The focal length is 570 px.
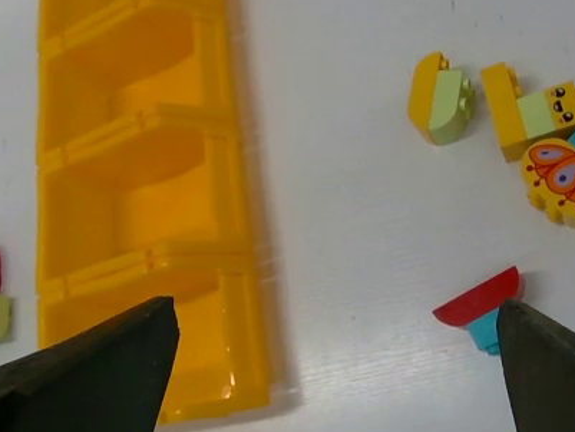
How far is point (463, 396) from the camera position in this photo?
1.228 feet

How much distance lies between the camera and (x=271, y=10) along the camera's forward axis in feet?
1.809

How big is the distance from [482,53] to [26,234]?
19.75 inches

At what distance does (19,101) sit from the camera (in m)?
0.709

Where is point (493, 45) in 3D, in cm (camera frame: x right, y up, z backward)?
(16.2, 13.4, -42.9)

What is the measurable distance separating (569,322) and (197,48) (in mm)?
384

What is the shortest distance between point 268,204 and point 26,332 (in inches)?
11.84

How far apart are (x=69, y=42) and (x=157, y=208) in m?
0.175

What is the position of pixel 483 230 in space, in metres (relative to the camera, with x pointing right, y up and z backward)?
(0.143, -0.010, -0.397)

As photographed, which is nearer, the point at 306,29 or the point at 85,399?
the point at 85,399

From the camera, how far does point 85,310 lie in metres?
0.499

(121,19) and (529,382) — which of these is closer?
(529,382)

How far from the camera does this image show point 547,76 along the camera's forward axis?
402 millimetres

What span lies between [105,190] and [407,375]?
341 millimetres

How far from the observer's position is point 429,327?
39.9 centimetres

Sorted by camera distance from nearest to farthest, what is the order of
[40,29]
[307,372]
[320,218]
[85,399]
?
[85,399] → [307,372] → [320,218] → [40,29]

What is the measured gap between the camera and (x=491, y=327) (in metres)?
0.348

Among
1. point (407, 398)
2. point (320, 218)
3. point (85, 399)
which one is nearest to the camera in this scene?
point (85, 399)

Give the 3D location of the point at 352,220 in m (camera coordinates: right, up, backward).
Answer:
(0.053, -0.004, -0.452)

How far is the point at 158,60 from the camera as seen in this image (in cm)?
58.6

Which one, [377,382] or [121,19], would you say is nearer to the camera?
[377,382]

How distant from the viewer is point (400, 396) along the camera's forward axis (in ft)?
1.301

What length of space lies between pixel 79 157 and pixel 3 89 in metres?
0.292
